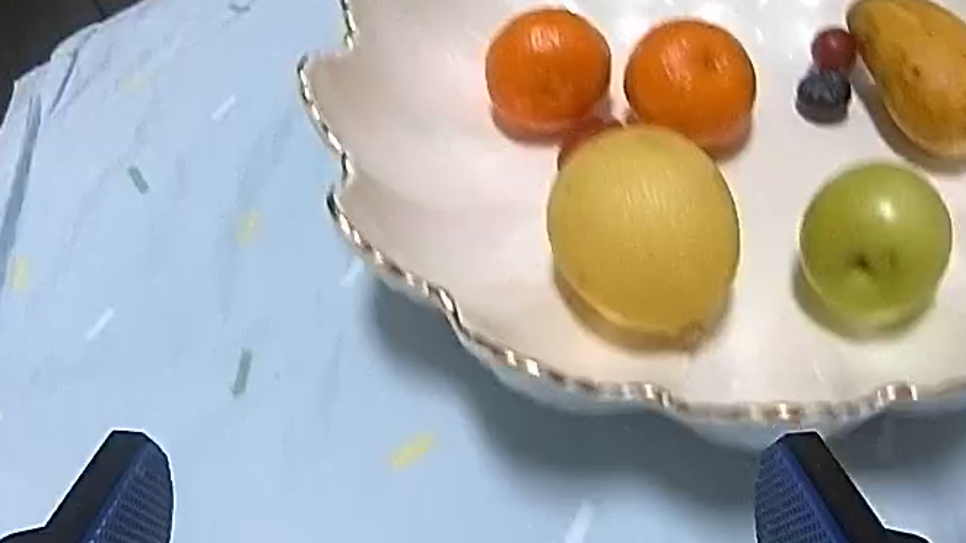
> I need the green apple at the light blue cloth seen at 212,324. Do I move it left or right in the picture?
Left.
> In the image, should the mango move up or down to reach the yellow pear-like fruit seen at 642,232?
Down.
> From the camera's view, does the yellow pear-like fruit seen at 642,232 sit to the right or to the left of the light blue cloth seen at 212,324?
Right.
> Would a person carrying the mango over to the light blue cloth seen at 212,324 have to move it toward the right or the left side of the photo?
Left.
